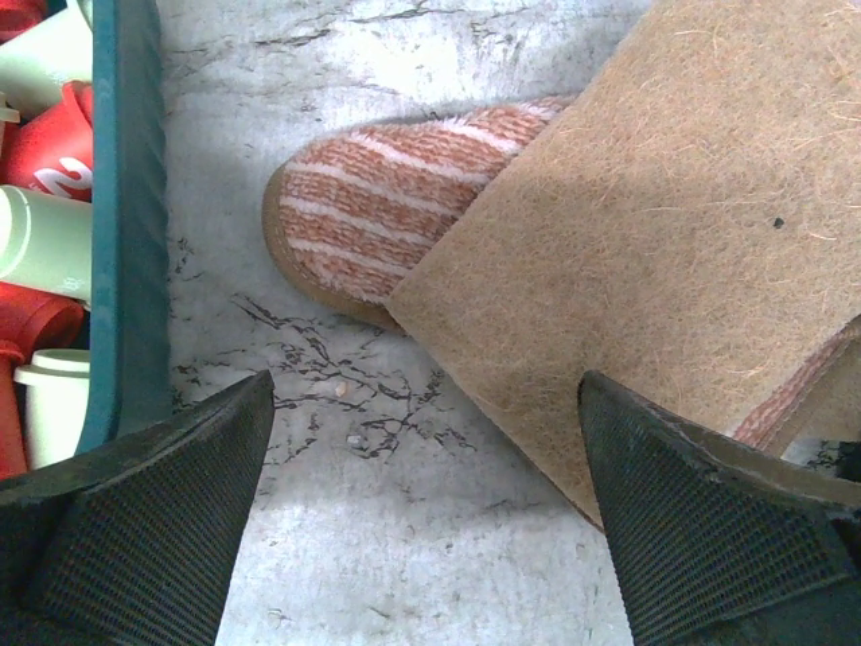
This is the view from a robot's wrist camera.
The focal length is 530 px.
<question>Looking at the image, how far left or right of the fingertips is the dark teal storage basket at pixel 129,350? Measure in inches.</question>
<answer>Left 2.6 in.</answer>
